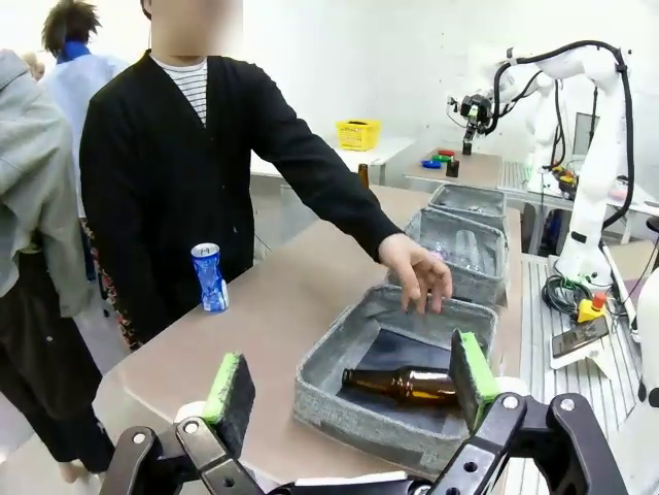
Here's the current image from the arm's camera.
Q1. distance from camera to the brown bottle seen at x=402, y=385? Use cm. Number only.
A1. 48.4

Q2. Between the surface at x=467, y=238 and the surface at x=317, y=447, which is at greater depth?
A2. surface at x=467, y=238

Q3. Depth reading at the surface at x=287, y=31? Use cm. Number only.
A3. 228.7

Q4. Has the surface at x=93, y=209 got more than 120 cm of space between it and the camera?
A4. no

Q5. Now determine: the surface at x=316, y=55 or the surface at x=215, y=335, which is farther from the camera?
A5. surface at x=316, y=55

